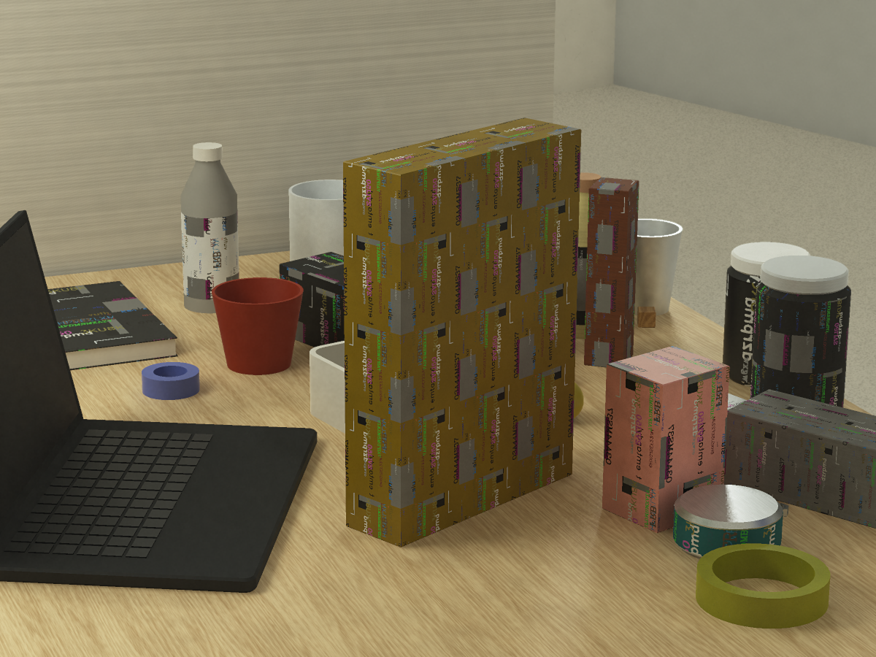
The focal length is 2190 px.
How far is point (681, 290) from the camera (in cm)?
463.8
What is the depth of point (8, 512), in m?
1.742
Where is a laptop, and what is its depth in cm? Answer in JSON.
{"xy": [123, 471], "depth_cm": 184.2}
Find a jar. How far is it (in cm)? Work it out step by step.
Location: (801, 328)
Opposite edges: (754, 326), (848, 332)
Span in pixels = sqrt((848 - 754)^2 + (332 - 326)^2) = 94 px
Actual span: about 8.3 cm
Distance from the camera = focal length * actual span / span in pixels = 2190 * 8.3 / 94 = 193.4 cm
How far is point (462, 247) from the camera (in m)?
1.701
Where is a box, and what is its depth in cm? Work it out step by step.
Location: (662, 433)
Opposite edges: (660, 532), (669, 346)
Span in pixels = sqrt((669 - 660)^2 + (532 - 346)^2) = 186 px
Actual span: about 15.3 cm
Distance from the camera = focal length * actual span / span in pixels = 2190 * 15.3 / 186 = 180.1 cm
